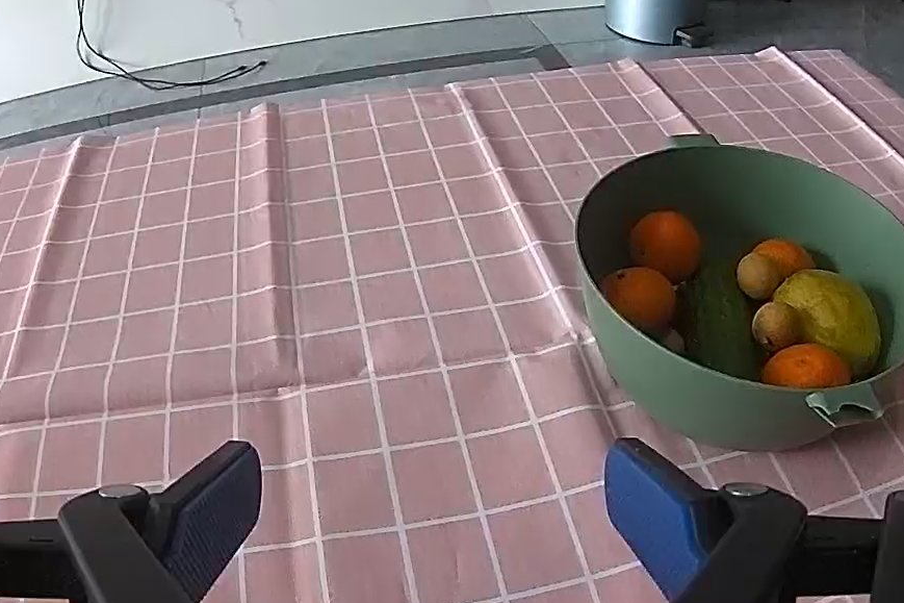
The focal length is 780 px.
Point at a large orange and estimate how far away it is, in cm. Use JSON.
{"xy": [667, 244], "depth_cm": 41.8}
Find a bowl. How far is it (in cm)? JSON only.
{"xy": [742, 197], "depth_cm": 44.6}
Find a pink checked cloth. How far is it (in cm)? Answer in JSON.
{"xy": [343, 285], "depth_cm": 48.3}
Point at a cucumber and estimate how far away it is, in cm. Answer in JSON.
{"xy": [719, 343], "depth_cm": 36.2}
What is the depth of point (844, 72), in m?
0.70
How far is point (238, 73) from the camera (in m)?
1.67
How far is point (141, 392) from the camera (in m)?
0.42
